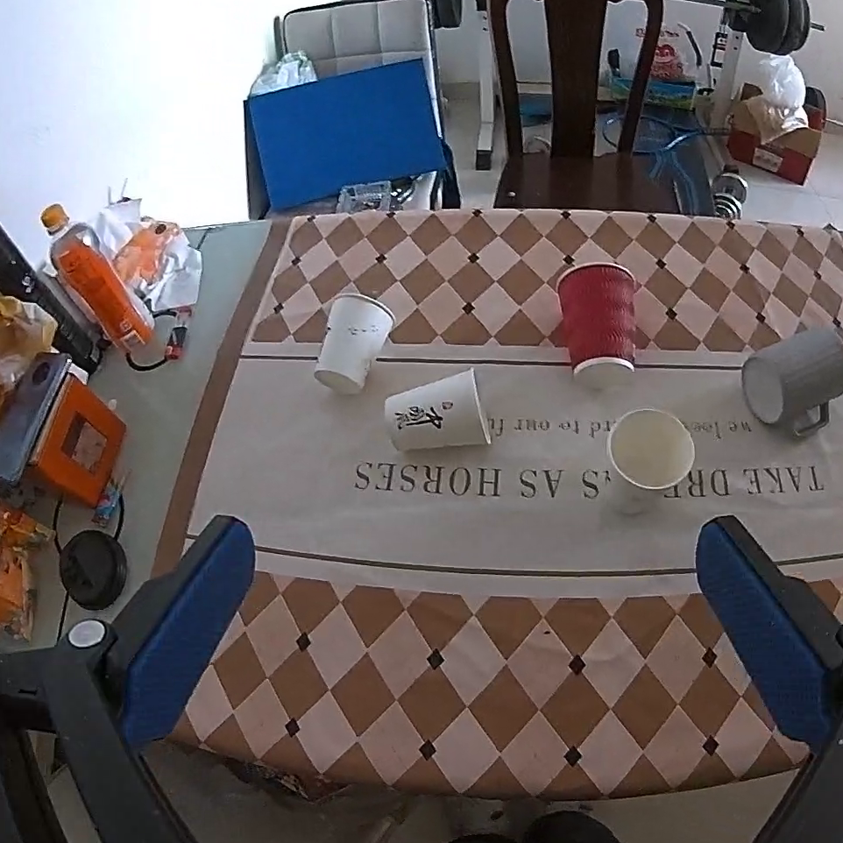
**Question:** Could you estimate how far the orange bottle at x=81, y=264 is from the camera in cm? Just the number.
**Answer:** 50.5

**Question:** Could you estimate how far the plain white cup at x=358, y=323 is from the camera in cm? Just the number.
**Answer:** 56.3

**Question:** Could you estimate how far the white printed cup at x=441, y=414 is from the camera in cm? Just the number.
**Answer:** 49.6

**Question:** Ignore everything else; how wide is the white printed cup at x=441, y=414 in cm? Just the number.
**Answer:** 6.0

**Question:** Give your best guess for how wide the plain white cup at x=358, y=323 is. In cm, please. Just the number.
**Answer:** 5.9

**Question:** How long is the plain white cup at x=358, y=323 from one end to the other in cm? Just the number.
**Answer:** 10.6

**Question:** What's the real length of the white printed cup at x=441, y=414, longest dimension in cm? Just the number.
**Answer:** 9.3

